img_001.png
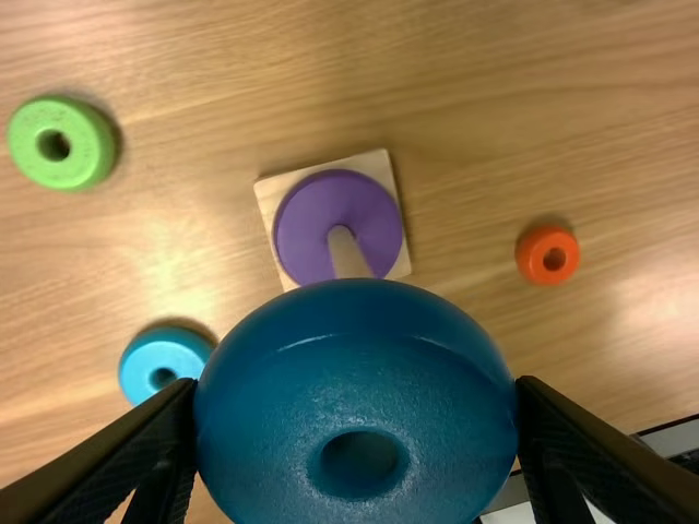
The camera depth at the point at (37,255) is 10.5in.
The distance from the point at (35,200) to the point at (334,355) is 10.8in.
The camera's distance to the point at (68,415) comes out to 11.7in.
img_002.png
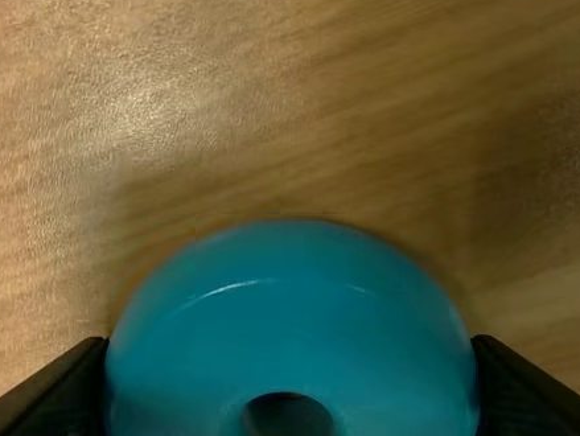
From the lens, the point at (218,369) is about 3.1in away.
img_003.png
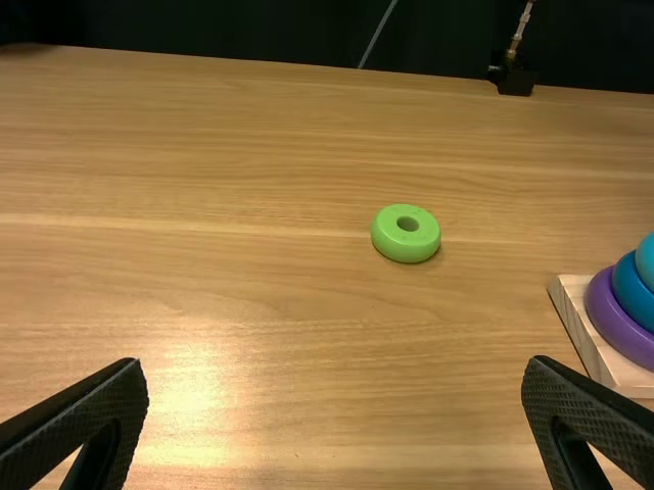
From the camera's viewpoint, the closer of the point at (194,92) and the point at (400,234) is the point at (400,234).
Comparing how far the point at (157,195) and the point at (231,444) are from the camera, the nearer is the point at (231,444).
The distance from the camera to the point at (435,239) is 11.4in.
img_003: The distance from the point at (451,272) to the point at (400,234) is 1.9in.
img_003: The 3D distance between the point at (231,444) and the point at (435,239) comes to 7.4in.
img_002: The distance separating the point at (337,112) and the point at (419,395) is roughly 1.8in.
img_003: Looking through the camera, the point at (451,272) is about 11.6in away.
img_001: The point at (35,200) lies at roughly 10.2in from the camera.
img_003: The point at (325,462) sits 7.5in from the camera.
